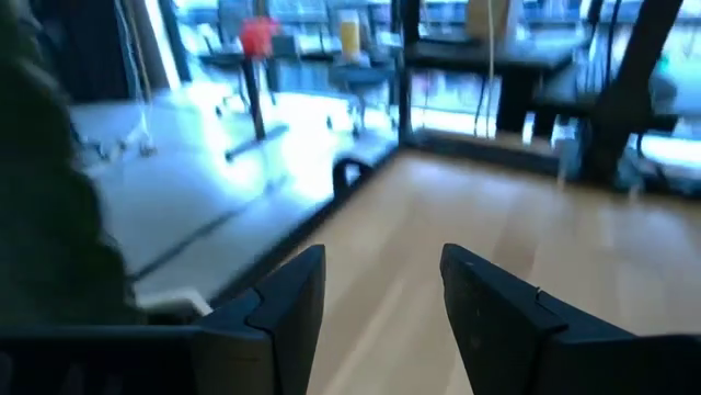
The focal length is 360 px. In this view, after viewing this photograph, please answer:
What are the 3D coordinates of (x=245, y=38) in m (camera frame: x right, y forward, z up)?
(-0.682, 2.237, 1.028)

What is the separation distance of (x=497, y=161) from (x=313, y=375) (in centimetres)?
52.9

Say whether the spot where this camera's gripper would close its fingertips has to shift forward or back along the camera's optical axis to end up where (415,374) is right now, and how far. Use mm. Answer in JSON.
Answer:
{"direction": "forward", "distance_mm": 218}

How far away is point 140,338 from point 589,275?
0.501 metres

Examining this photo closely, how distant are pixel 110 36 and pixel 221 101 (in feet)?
3.302

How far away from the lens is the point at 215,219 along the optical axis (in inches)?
78.63

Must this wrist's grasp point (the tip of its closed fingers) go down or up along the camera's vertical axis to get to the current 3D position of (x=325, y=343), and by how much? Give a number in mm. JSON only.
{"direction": "down", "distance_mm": 125}

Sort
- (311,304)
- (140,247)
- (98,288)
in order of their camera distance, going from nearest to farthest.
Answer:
(311,304) → (98,288) → (140,247)

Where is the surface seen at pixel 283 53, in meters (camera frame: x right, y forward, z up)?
(-0.419, 2.108, 0.882)

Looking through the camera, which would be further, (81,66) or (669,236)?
(81,66)

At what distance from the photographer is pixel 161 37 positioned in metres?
3.276

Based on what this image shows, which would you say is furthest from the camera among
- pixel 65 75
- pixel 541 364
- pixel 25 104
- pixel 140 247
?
pixel 65 75

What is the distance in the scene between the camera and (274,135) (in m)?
3.053

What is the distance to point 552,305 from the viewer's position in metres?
0.068

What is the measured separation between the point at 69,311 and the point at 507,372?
0.504ft

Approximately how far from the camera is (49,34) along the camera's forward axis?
234.5cm

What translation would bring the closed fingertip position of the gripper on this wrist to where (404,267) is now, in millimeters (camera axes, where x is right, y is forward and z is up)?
(55, 342, -65)

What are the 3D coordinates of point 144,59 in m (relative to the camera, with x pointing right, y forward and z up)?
(-1.931, 3.239, 1.303)

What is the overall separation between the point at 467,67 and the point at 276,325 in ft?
3.283

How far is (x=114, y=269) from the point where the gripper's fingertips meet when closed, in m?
0.113

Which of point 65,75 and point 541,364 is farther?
point 65,75

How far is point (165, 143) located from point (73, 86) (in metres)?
0.906

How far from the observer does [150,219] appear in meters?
2.019

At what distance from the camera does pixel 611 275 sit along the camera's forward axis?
0.422 meters

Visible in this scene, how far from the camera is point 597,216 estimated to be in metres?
0.527

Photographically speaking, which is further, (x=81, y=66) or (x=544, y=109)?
(x=81, y=66)

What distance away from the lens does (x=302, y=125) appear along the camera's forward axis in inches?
127.95
